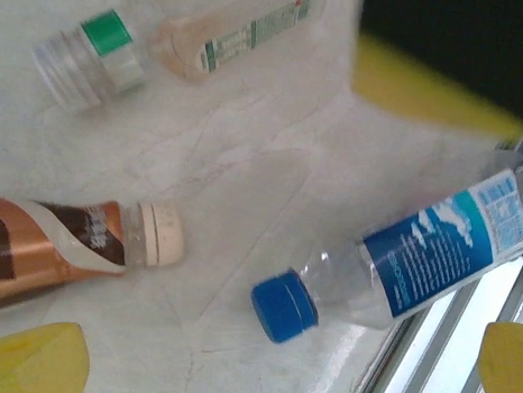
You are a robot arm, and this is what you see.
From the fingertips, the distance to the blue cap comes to 11.4 cm.
